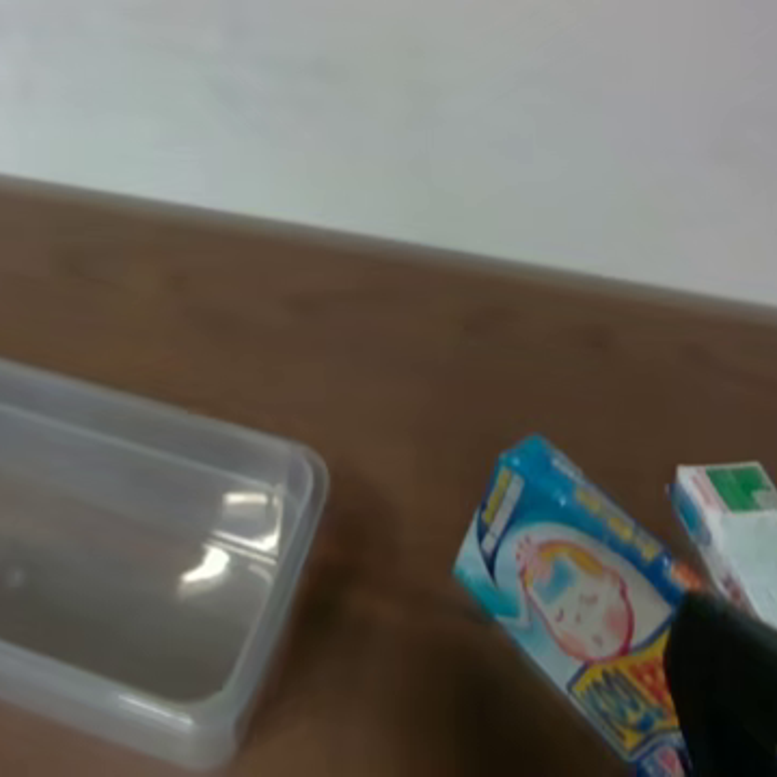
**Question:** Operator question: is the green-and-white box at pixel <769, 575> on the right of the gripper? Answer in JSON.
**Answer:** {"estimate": true}

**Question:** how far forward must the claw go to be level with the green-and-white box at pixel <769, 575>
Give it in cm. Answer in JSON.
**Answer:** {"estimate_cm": 21.9}

